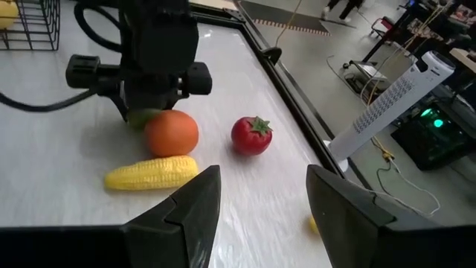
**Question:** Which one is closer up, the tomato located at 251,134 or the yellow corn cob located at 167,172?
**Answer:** Closer: the yellow corn cob

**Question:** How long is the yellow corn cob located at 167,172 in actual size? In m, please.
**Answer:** It's about 0.116 meters long.

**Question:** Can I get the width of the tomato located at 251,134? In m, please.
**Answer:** Roughly 0.069 meters.

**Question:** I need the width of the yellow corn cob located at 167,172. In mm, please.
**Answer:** Around 38 millimeters, I'd say.

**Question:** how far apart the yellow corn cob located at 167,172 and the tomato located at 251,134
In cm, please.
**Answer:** My estimate is 15.1 centimeters.

